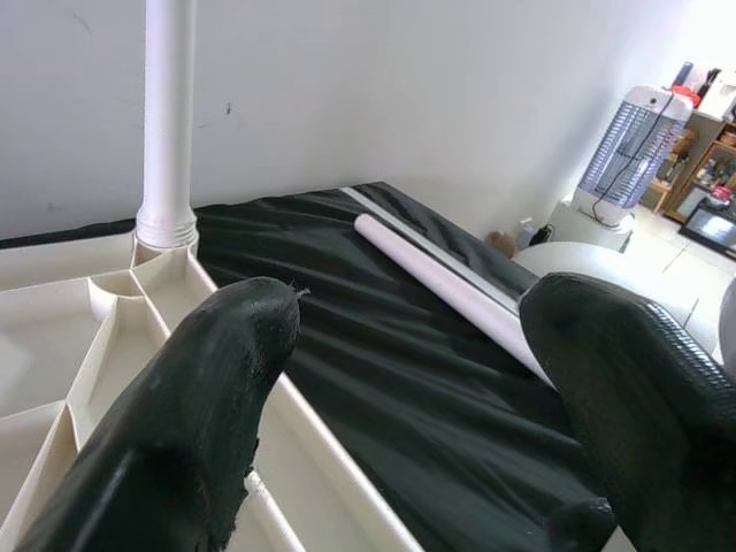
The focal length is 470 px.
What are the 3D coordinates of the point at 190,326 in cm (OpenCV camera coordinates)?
(-2.8, 0.8, 7.2)

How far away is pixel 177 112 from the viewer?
0.34 meters

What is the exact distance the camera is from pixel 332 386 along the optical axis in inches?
16.03

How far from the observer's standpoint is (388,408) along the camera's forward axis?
0.40 metres

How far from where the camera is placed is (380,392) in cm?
41.5

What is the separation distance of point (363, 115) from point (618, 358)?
0.77 m

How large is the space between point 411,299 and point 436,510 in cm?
25.7

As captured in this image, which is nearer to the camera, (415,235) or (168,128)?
(168,128)

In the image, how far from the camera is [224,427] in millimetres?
65

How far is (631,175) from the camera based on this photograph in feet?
4.32

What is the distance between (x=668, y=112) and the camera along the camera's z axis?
1.24 meters

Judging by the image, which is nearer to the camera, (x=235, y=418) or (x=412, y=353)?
(x=235, y=418)

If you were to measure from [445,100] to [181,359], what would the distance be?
88.6cm

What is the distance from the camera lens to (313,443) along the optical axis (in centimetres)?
33.0

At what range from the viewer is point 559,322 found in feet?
0.28

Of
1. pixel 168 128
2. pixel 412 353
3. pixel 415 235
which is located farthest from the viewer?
pixel 415 235

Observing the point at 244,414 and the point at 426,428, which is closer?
the point at 244,414

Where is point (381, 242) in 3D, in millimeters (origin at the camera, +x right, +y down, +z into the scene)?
(11, -44, 607)

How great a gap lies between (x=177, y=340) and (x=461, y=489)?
33.1 centimetres

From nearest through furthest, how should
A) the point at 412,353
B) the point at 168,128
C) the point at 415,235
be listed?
the point at 168,128 < the point at 412,353 < the point at 415,235

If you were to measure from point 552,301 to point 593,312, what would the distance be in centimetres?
1.3

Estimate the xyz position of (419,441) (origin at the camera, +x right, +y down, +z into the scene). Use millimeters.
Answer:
(38, 135, 379)

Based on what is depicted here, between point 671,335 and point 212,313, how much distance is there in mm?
70
